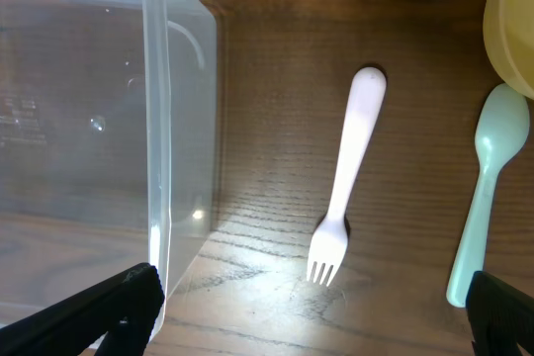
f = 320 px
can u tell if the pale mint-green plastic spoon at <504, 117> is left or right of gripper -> right
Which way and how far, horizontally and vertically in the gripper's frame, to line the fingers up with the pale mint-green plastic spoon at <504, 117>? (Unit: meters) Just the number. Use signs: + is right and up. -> 0.123, 0.022
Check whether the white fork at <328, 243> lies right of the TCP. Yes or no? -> yes
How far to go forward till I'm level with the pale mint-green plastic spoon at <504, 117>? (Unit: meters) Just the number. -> 0.129
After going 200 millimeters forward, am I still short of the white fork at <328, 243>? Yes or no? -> no
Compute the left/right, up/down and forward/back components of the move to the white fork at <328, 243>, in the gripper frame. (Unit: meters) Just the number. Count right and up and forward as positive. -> 0.013, -0.066, 0.115
